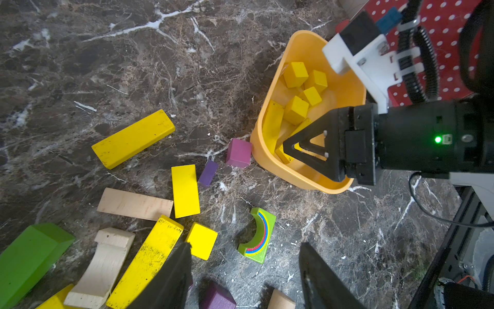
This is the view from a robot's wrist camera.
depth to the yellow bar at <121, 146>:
20.9 cm
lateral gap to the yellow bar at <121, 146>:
left 14.9 cm
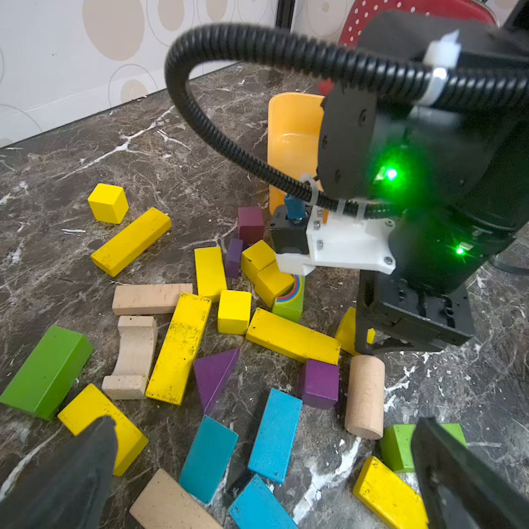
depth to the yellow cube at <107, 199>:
34.0 cm
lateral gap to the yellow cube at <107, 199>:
left 17.9 cm
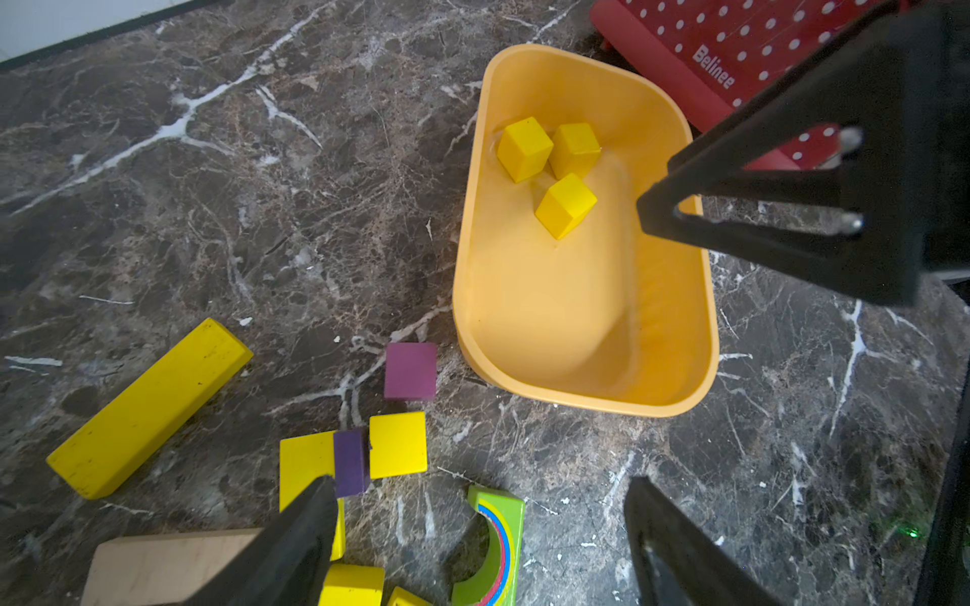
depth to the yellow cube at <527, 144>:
26.7 cm
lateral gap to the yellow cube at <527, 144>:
right 3.6 cm
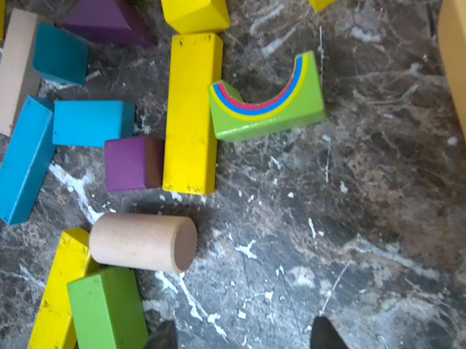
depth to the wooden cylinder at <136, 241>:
17.7 cm
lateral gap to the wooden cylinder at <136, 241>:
left 6.2 cm
